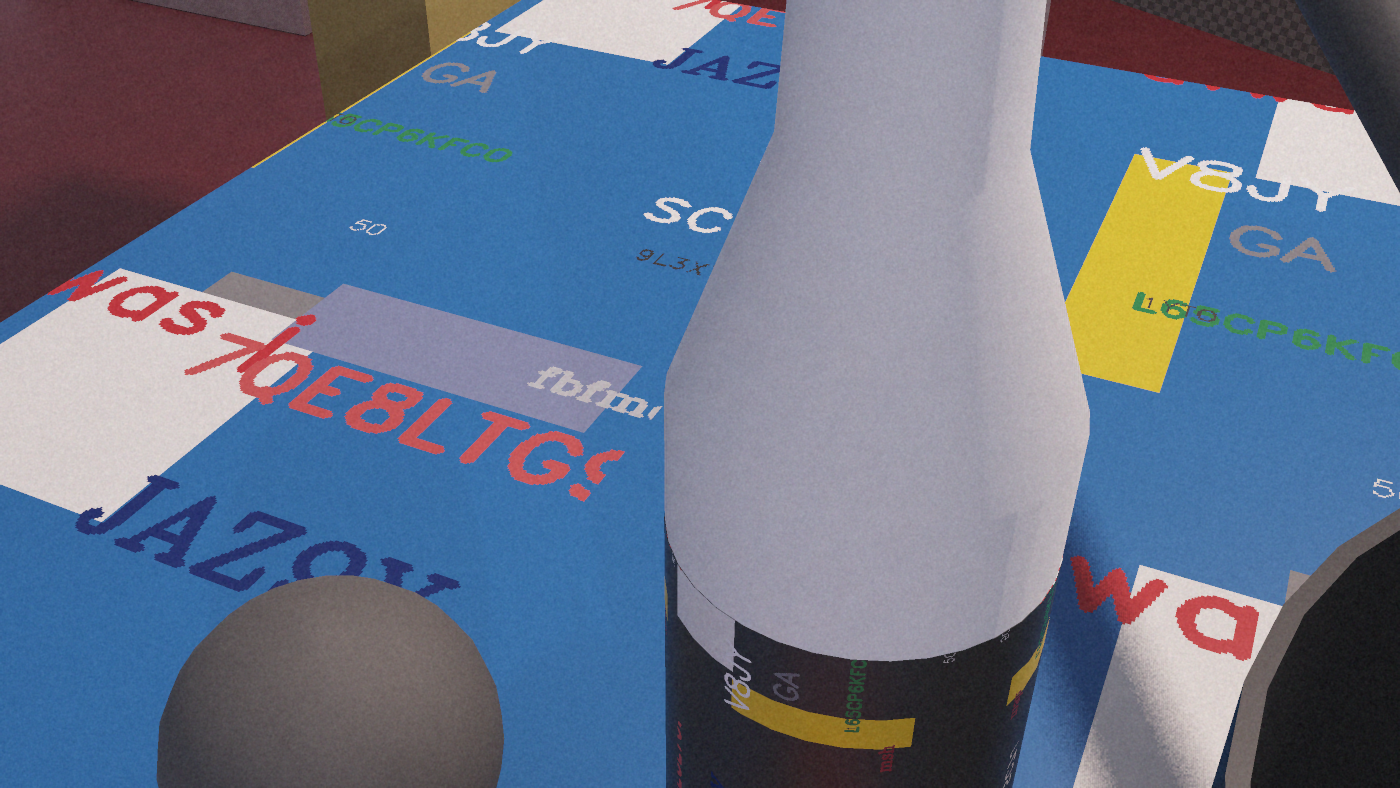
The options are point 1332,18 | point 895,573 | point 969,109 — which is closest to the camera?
point 969,109

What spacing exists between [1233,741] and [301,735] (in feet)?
0.510

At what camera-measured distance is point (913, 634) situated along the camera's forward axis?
0.184 metres

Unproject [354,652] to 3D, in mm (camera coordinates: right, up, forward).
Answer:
(-63, -47, 254)

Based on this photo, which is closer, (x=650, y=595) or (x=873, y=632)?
(x=873, y=632)

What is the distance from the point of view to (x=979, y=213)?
0.163 meters

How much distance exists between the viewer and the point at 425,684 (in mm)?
257

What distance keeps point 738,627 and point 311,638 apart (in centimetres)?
10.0

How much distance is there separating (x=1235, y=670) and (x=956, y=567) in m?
0.195

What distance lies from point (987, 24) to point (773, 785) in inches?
4.52

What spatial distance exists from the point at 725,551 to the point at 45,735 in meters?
0.212

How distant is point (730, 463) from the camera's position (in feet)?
0.587

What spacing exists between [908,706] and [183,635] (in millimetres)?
222

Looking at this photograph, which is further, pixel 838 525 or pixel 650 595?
pixel 650 595

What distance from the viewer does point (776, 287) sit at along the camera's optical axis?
0.560 feet

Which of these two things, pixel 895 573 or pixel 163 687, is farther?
pixel 163 687

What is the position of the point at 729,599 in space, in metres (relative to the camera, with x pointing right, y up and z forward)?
(0.004, -0.028, 0.191)

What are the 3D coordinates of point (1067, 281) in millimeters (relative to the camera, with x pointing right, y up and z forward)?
(130, 40, 489)

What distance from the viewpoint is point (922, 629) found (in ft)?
0.601

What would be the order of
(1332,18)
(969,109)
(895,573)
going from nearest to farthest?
(969,109)
(895,573)
(1332,18)

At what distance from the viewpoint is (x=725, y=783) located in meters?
0.213

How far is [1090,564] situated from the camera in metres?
0.370

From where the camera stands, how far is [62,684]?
0.333 metres
